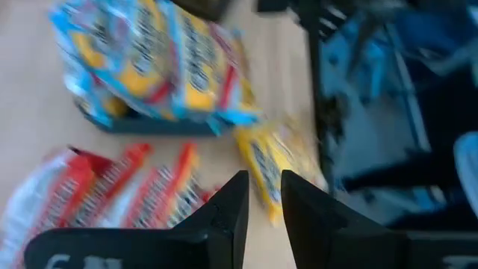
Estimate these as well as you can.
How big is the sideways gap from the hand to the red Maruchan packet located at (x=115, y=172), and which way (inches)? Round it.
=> 4 in left.
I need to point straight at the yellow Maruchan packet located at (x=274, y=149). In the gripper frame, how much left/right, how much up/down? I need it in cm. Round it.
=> Shift 4 cm right and 8 cm down.
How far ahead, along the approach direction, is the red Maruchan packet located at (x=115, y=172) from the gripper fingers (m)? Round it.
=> 0.08 m ahead.
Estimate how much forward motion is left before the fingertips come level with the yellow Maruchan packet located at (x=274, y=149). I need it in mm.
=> Still 227 mm.
